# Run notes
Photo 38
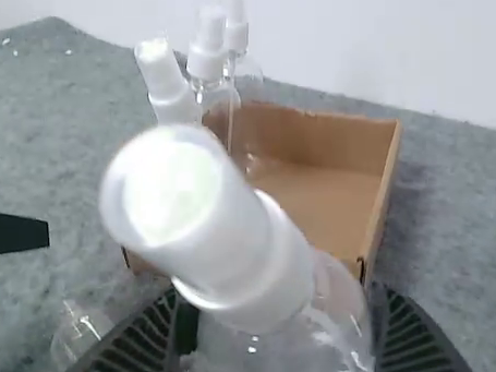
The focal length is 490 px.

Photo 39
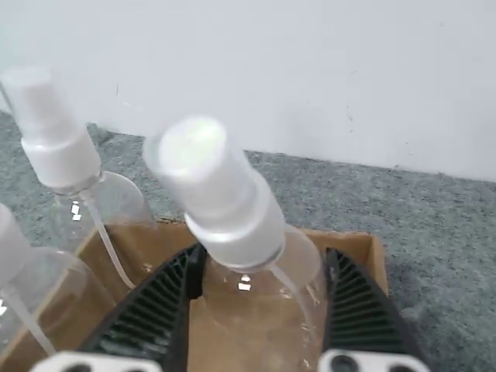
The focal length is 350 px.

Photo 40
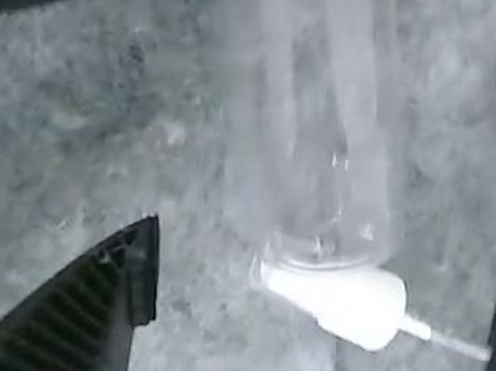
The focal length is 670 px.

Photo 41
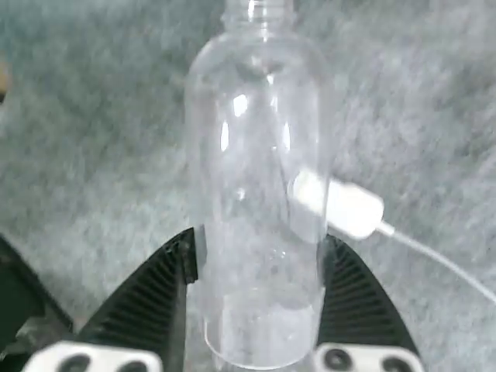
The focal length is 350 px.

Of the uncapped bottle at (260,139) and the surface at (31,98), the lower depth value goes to the uncapped bottle at (260,139).
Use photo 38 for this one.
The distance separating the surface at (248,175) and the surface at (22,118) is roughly 248 millimeters.
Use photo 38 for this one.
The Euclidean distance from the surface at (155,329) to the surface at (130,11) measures 567 millimeters.
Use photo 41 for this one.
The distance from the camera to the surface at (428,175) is 172 millimeters.
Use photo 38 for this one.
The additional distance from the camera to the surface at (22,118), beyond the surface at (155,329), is 390 millimeters.
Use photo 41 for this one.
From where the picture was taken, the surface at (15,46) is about 147 millimeters away.
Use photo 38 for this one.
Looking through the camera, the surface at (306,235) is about 335 millimeters away.
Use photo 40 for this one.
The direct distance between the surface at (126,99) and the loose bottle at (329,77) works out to 56 millimeters.
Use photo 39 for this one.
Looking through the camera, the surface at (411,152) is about 251 millimeters away.
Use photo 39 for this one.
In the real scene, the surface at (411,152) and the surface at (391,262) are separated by 90 millimeters, point to point.
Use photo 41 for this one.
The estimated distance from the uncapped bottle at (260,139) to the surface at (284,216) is 30 millimeters.
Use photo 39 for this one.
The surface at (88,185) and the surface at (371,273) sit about 121 millimeters from each other.
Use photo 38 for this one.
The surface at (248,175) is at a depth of 395 millimeters.
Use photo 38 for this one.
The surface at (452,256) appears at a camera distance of 312 millimeters.
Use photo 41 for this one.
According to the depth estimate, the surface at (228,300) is 137 millimeters from the camera.
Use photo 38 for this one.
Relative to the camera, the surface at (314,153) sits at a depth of 393 millimeters.
